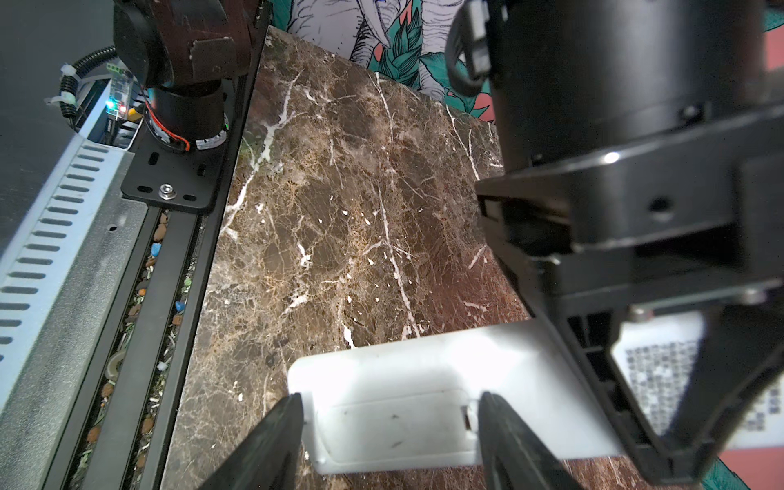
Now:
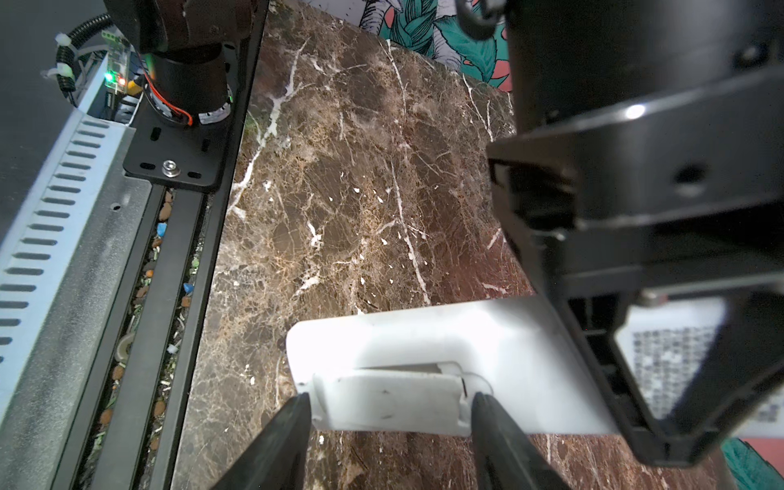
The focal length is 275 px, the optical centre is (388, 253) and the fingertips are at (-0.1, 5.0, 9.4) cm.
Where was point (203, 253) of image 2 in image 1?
[196, 273]
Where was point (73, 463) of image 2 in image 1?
[59, 481]
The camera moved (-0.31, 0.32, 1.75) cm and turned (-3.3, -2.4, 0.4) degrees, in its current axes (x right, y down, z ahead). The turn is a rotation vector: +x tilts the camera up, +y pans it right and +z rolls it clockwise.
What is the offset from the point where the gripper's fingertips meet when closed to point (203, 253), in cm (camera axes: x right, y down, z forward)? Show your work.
Match in image 1: (196, 273)
Lens distortion: small, but non-square pixels can throw off triangulation
Estimated depth ≈ 24.4 cm
Right of the camera = (x − centre x) × depth ÷ focal length = (203 − 388) × 24.4 ÷ 275 = -16.4 cm
Down from the camera = (y − centre y) × depth ÷ focal length = (253 − 253) × 24.4 ÷ 275 = 0.0 cm
From the fingertips = (right, down, depth) − fingertips = (-16.4, 0.0, 24.4) − (-0.1, 5.0, 9.4) = (-16.3, -5.0, 15.0) cm
Between the fingers? no
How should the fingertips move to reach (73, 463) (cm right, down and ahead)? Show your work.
Match in image 1: (59, 481)
Lens distortion: small, but non-square pixels can throw off triangulation
Estimated depth ≈ 17.0 cm
Right of the camera ≈ -19.6 cm
Down from the camera ≈ 12.2 cm
From the fingertips = (right, down, depth) − fingertips = (-19.6, 12.2, 17.0) − (-0.1, 5.0, 9.4) = (-19.5, 7.2, 7.6) cm
Between the fingers? no
